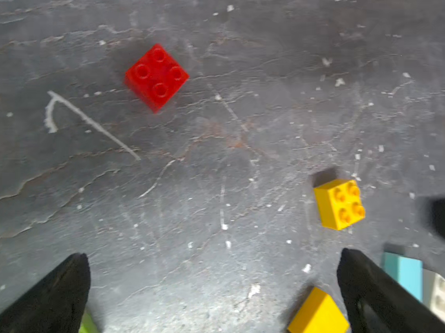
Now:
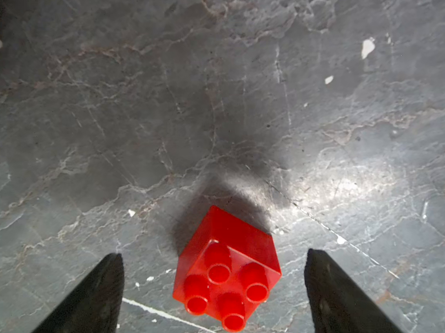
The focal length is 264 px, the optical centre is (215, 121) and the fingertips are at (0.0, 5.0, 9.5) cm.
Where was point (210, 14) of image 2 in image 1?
out of view
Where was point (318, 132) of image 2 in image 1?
[210, 34]
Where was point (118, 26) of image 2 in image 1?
out of view
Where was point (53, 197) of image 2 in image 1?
[53, 15]
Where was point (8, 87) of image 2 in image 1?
out of view
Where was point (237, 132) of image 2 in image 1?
[173, 20]
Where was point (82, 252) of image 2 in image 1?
[54, 59]
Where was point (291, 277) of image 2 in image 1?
[189, 115]
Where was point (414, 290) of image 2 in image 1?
[255, 142]
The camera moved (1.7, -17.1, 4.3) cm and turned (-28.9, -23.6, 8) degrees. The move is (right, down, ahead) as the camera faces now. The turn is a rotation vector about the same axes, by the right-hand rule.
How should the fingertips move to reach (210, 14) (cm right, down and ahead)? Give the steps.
Match in image 1: out of view, so can't triangulate
Estimated depth ≈ 9.1 cm
Right of the camera ≈ -0.1 cm
Down from the camera ≈ -3.5 cm
Offset = (right, down, depth) - fingertips = (-0.1, -3.5, 9.1) - (0.0, 5.0, 9.5) = (-0.1, -8.5, -0.4) cm
Would closing now pinch that exact spot? no
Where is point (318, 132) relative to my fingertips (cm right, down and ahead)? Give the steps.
Match in image 1: (210, 34)
Lens distortion: small
With the camera's turn undone = (210, 34) rotated by (28.9, 23.6, -8) degrees = (317, -192)
Disparity in y = -192 - 132 = -324 px
Pixels from centre = -192 - 121 = -313 px
Depth = (focal length · move down - pixels from centre · move ahead) / disparity = (264 · (-17.1) - (-313) · 4.3) / (-324) = (-4514.4 - (-1345.9)) / (-324) = -3168.5 / (-324) = 9.8 cm
Right of the camera = (x - centre x) · depth / focal length = (318 - 215) · 9.8 / 264 = 3.8 cm
Down from the camera = (y - centre y) · depth / focal length = (132 - 121) · 9.8 / 264 = 0.4 cm
Offset = (right, down, depth) - fingertips = (3.8, 0.4, 9.8) - (0.0, 5.0, 9.5) = (3.8, -4.6, 0.3) cm
Would closing now pinch that exact spot? no
